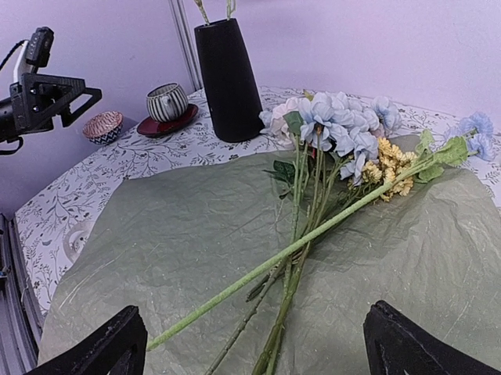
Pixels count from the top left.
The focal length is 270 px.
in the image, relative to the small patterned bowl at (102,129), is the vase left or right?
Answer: right
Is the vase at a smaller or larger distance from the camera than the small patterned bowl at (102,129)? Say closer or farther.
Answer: closer
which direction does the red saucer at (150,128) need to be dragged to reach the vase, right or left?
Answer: right
